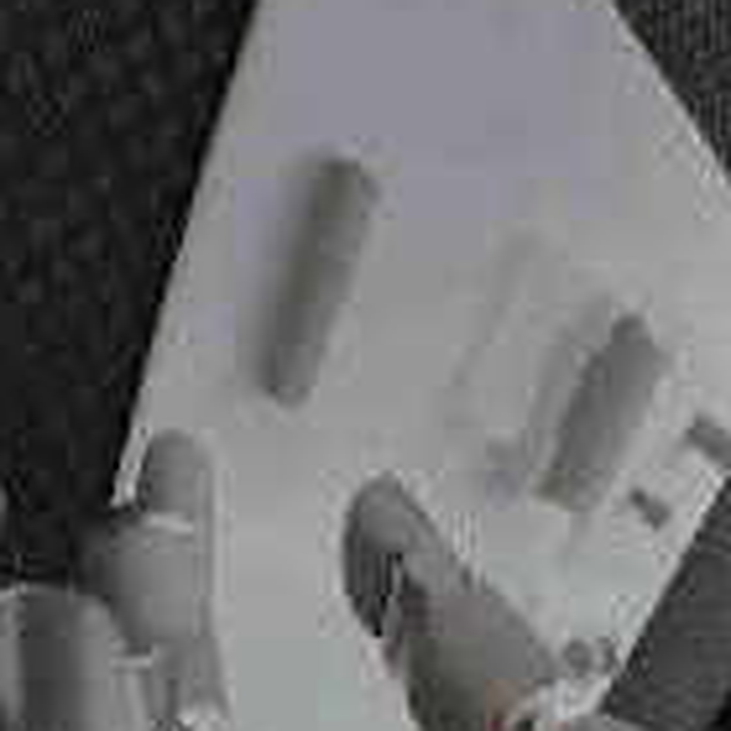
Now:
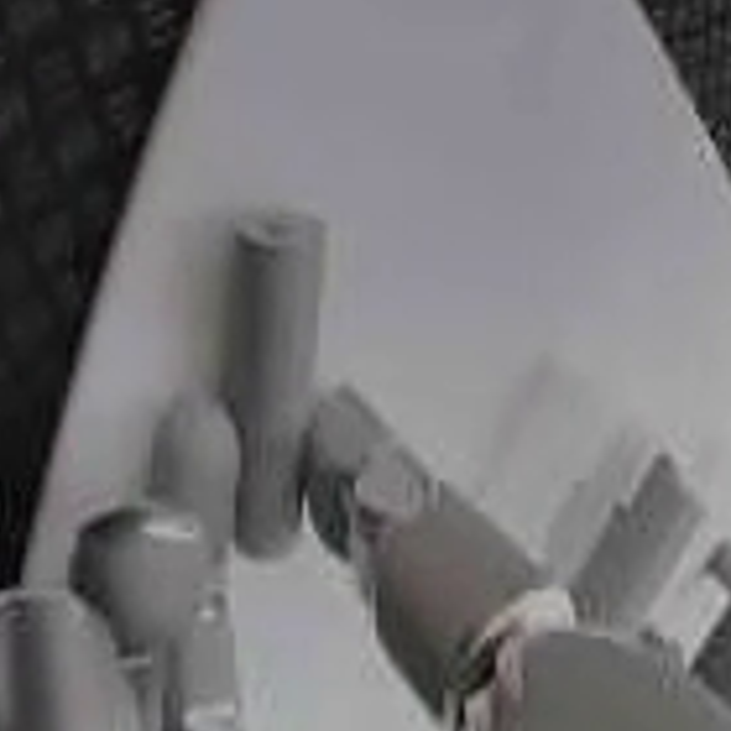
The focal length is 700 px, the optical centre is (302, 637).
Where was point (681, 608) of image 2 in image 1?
[668, 470]
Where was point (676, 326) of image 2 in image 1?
[644, 225]
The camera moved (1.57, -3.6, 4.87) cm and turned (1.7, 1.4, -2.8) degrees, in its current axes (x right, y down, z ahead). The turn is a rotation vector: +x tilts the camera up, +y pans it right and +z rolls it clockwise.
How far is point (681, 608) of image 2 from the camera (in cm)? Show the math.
Same point in image 1: (668, 470)
Lens distortion: too large to triangulate
Depth ≈ 30.7 cm
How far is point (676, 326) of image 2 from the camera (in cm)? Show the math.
Same point in image 1: (644, 225)
Lens distortion: too large to triangulate
Depth ≈ 18.7 cm
